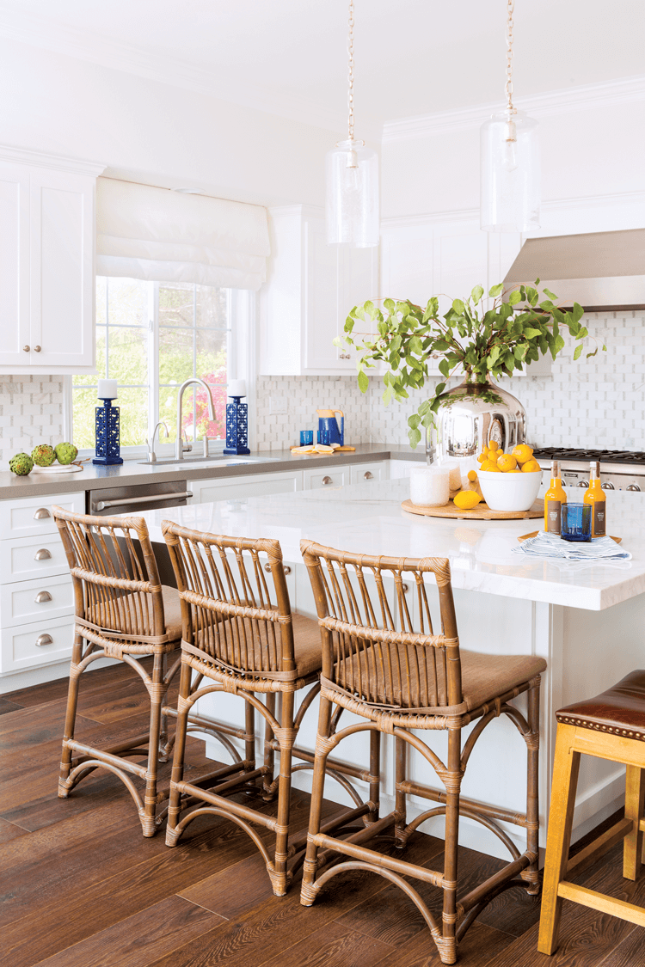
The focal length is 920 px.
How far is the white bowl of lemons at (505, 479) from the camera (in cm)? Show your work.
Edges: (493, 440), (493, 509)
Actual span ≈ 22.0 cm
Apparent span = 509 - 440 = 69 px
Distance from the camera = focal length · actual span / apparent span = 920 · 22.0 / 69 = 293.3 cm
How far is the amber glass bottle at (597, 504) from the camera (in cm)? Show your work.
Edges: (595, 461), (595, 537)
Actual span ≈ 20.0 cm
Apparent span = 537 - 461 = 76 px
Distance from the camera = focal length · actual span / apparent span = 920 · 20.0 / 76 = 242.1 cm
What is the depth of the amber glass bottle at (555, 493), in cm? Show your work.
Edges: (559, 461), (546, 531)
Actual span ≈ 19.5 cm
Apparent span = √((559 - 546)² + (531 - 461)²) = 71 px
Distance from the camera = focal length · actual span / apparent span = 920 · 19.5 / 71 = 252.7 cm
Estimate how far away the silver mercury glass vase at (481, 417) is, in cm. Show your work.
Edges: (426, 431), (526, 431)
Actual span ≈ 34.1 cm
Apparent span = 526 - 426 = 100 px
Distance from the camera = focal length · actual span / apparent span = 920 · 34.1 / 100 = 313.7 cm
